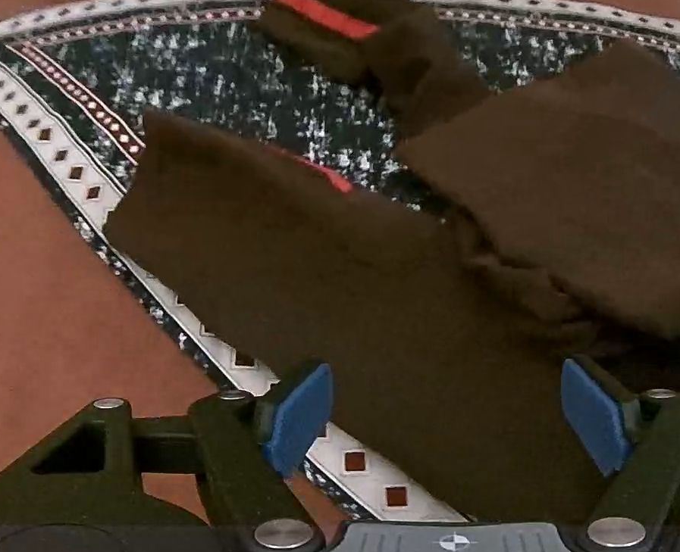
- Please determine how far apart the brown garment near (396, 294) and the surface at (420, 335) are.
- 2 cm
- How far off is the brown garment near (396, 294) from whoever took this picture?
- 23 cm
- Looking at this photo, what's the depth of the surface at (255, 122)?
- 29 cm
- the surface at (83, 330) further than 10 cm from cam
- yes
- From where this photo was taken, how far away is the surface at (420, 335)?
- 22 cm
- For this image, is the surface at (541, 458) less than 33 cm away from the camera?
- yes
